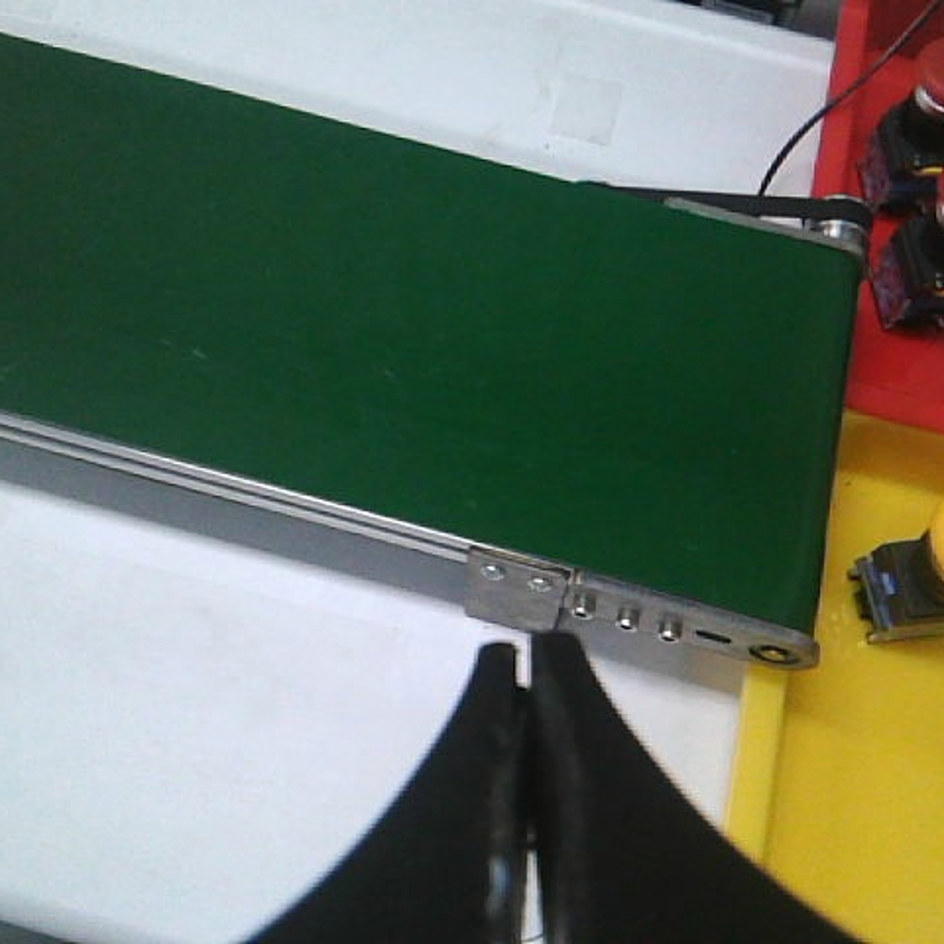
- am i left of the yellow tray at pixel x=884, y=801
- yes
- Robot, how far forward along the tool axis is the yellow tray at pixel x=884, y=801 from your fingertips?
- 18.3 centimetres
